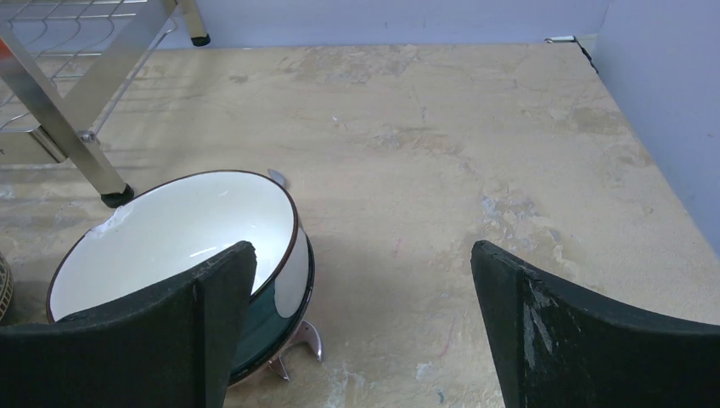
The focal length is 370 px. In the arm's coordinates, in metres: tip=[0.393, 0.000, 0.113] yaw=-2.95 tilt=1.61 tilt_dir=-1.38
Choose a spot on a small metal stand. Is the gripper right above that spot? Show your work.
Small metal stand: pixel (313, 337)
Going straight down, the gripper lands at: (372, 344)
Gap right in the image: about -0.036 m
Gap up in the image: about 0.004 m
Image right, in the arm's axes = (cos(yaw), sin(yaw)) = (cos(-2.95), sin(-2.95)) = (-0.982, -0.190)
Image up, in the arm's axes = (-sin(yaw), cos(yaw)) = (0.190, -0.982)
Move = gap right * image right + gap up * image up = -0.036 * (-0.982, -0.190) + 0.004 * (0.190, -0.982) = (0.036, 0.003) m
Goal = tip + move = (0.393, 0.000) + (0.036, 0.003) = (0.429, 0.003) m
Length of the move = sqrt(0.036^2 + 0.003^2) = 0.036 m
Lined up (within 0.02 m)? 0.036 >= 0.02, so no
